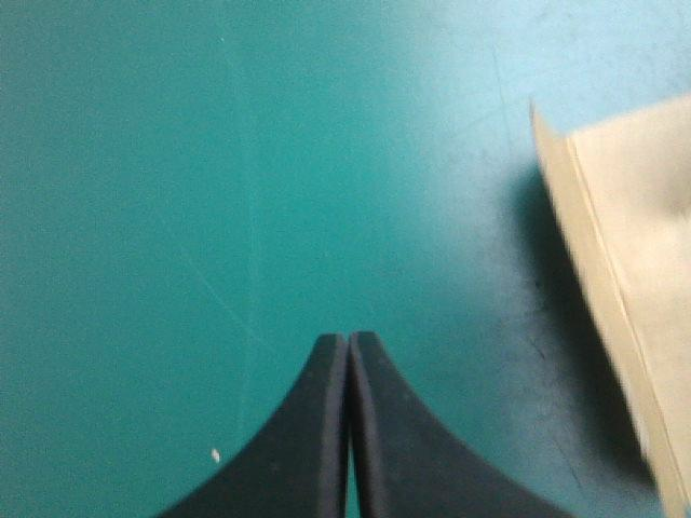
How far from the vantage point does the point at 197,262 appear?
1.068 feet

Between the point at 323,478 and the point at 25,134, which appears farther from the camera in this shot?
the point at 25,134

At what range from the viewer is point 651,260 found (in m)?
0.257

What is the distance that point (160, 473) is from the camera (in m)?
0.321

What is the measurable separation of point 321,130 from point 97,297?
0.578ft

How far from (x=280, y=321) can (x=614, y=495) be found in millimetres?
192

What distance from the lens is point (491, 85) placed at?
0.957 ft

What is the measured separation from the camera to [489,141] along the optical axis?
29.0 centimetres

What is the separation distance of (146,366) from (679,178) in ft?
1.009

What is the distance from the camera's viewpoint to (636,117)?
0.264m

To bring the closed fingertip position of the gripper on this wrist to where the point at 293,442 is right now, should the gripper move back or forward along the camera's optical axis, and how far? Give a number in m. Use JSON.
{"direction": "back", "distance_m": 0.045}

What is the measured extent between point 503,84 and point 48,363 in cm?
32.4

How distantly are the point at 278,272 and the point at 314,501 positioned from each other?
0.255 meters

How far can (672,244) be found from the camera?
0.838 ft

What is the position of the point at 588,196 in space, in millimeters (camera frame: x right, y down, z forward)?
(122, -17, 265)

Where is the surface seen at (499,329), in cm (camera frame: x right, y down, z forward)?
(8.3, 5.2, 28.2)

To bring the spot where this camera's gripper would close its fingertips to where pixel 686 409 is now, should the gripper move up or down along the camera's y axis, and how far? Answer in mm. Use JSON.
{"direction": "down", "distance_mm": 51}

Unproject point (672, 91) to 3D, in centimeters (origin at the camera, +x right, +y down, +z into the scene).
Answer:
(16.5, -7.1, 27.0)

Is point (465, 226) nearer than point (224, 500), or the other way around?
point (224, 500)

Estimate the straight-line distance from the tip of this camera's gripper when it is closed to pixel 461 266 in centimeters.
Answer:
18.1

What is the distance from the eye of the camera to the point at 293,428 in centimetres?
7.9

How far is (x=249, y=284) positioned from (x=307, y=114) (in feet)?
0.349

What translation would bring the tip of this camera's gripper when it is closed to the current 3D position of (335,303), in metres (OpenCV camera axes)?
(-0.005, 0.009, 0.184)

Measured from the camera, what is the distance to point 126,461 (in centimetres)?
32.6
